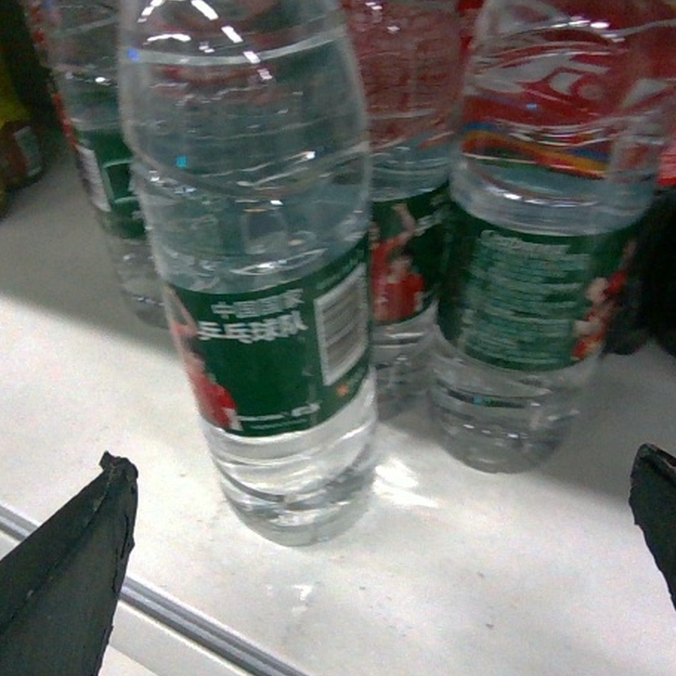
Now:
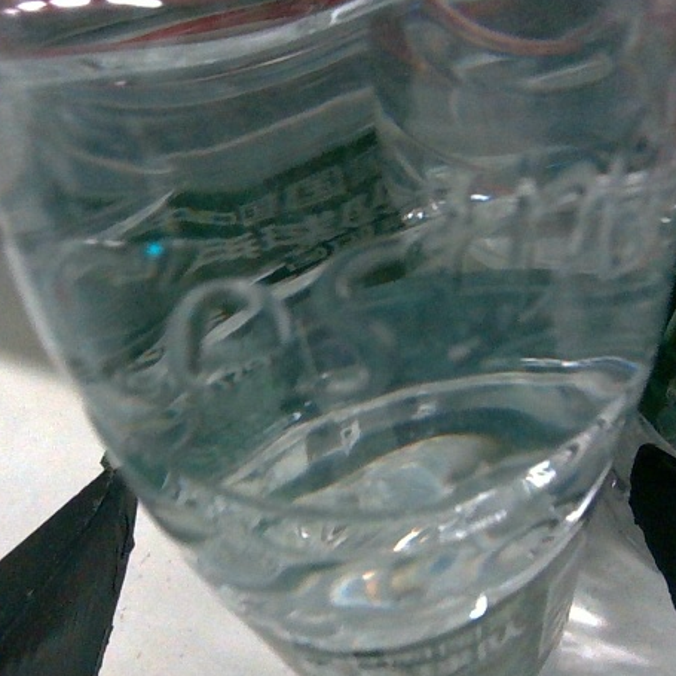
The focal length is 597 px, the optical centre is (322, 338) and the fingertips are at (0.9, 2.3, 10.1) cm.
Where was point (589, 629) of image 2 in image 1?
[404, 487]
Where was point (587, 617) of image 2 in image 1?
[405, 480]
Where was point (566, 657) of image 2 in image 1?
[384, 501]
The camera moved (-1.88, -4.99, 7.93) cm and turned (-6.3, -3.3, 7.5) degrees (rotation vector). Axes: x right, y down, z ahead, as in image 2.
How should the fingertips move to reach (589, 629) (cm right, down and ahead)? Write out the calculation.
Same point in image 1: (404, 487)
Lens distortion: small
With the camera's turn undone = (404, 487) rotated by (6.3, 3.3, -7.5) degrees = (452, 406)
Shift in y = 406 − 629 = -223 px
Pixels from centre = 406 − 338 = 68 px
Depth = (focal length × move down − pixels from centre × move ahead) ÷ shift = (597 × (-4.99) − 68 × 7.93) ÷ (-223) = (-2979.03 − 539.24) ÷ (-223) = -3518.27 ÷ (-223) = 15.8 cm
Right of the camera = (x − centre x) × depth ÷ focal length = (589 − 322) × 15.8 ÷ 597 = 7.1 cm
Down from the camera = (y − centre y) × depth ÷ focal length = (629 − 338) × 15.8 ÷ 597 = 7.7 cm
Offset = (right, down, depth) − fingertips = (7.1, 7.7, 15.8) − (0.9, 2.3, 10.1) = (6.2, 5.4, 5.7) cm
If I closed now, would that point be between the fingertips? no
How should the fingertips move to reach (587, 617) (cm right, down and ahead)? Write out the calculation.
Same point in image 1: (405, 480)
Lens distortion: small
With the camera's turn undone = (405, 480) rotated by (6.3, 3.3, -7.5) degrees = (452, 399)
Shift in y = 399 − 617 = -218 px
Pixels from centre = 399 − 338 = 61 px
Depth = (focal length × move down − pixels from centre × move ahead) ÷ shift = (597 × (-4.99) − 61 × 7.93) ÷ (-218) = (-2979.03 − 483.73) ÷ (-218) = -3462.76 ÷ (-218) = 15.9 cm
Right of the camera = (x − centre x) × depth ÷ focal length = (587 − 322) × 15.9 ÷ 597 = 7.1 cm
Down from the camera = (y − centre y) × depth ÷ focal length = (617 − 338) × 15.9 ÷ 597 = 7.4 cm
Offset = (right, down, depth) − fingertips = (7.1, 7.4, 15.9) − (0.9, 2.3, 10.1) = (6.2, 5.1, 5.8) cm
If I closed now, would that point be between the fingertips? no
